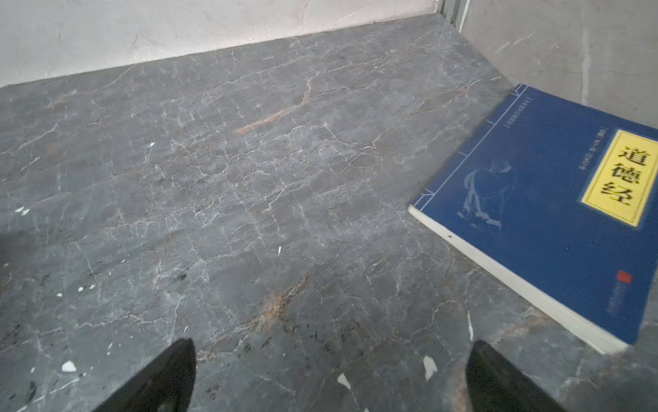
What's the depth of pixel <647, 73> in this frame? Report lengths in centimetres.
Roughly 22.4 centimetres.
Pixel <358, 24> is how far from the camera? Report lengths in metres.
Roughly 0.412 metres.
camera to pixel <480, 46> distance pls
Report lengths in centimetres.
Roughly 38.9 centimetres.
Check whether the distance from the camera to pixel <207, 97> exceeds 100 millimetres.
Yes.
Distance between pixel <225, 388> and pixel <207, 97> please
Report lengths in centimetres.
Roughly 26.7 centimetres.
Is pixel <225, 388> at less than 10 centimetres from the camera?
No.
